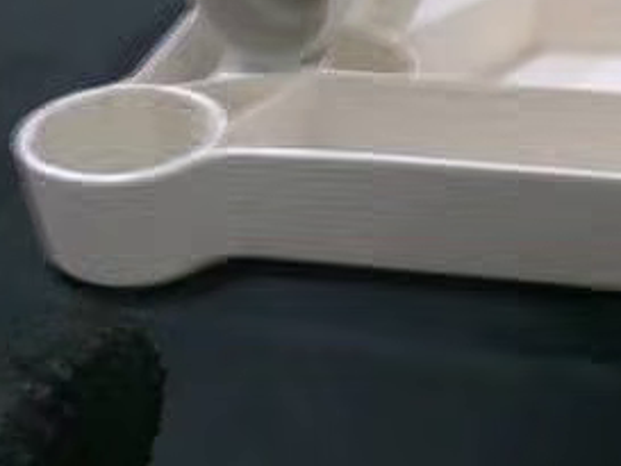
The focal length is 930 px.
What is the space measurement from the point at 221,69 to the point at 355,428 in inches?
5.17

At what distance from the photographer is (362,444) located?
0.201 metres

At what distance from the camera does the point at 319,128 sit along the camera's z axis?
10.76 inches

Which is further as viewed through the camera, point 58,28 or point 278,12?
point 58,28

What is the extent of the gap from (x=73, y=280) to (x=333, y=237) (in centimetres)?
6.9

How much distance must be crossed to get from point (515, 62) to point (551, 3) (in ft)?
0.097

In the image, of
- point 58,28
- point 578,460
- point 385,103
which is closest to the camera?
point 578,460

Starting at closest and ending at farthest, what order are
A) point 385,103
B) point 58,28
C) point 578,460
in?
point 578,460, point 385,103, point 58,28

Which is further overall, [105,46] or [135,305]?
[105,46]

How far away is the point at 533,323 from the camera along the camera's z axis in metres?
0.231

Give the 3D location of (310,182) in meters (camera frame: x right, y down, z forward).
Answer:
(0.000, -0.013, 0.236)

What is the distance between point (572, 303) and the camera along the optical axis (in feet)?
0.777

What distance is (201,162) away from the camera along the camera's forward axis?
23.4 cm

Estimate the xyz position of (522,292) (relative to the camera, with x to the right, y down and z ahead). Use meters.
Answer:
(0.056, 0.016, 0.241)

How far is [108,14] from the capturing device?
39.8 centimetres

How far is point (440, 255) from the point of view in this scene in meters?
0.242

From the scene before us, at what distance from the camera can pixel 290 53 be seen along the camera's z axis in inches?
11.04

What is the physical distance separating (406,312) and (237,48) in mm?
102

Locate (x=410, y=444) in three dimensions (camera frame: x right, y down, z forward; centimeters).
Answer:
(2.2, 4.6, 20.0)

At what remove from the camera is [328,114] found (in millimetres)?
274

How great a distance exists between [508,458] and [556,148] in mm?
107

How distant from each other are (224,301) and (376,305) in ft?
0.130

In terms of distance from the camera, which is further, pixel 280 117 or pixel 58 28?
pixel 58 28
